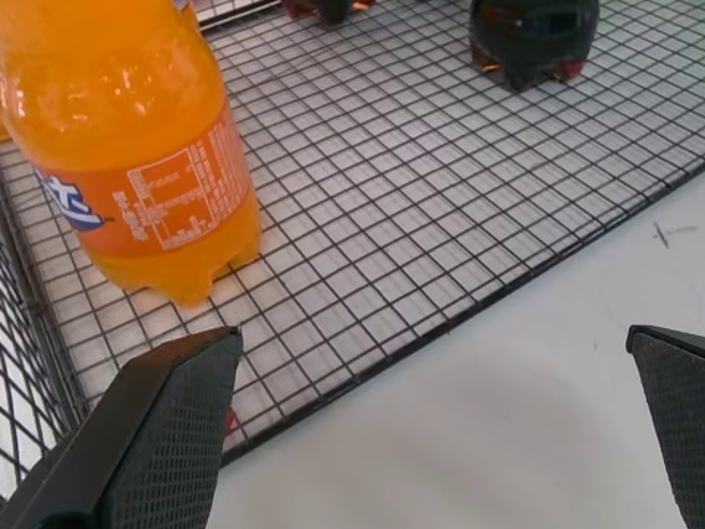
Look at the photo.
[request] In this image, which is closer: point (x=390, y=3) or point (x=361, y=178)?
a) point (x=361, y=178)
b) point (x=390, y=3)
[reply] a) point (x=361, y=178)
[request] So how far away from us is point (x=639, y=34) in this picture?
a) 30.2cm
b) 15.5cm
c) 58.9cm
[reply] a) 30.2cm
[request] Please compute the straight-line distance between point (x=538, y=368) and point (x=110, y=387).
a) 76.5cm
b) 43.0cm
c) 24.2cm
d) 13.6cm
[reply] d) 13.6cm
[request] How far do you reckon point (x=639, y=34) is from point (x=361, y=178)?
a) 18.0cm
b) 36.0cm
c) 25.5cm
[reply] a) 18.0cm
